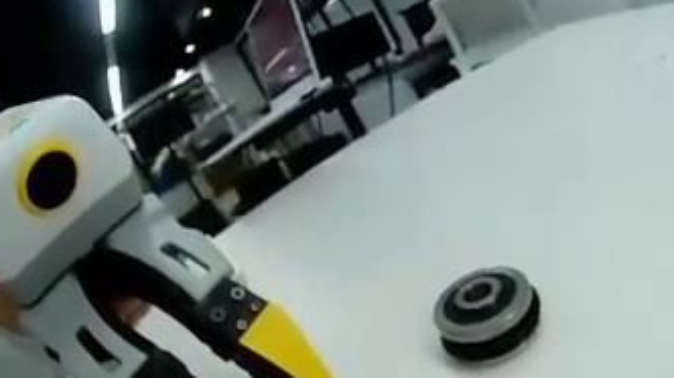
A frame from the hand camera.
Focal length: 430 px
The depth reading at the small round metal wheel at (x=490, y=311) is 15.7 cm.
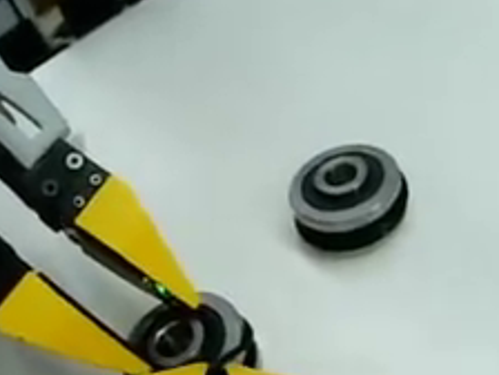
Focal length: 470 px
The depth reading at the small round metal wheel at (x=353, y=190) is 15.5 cm.
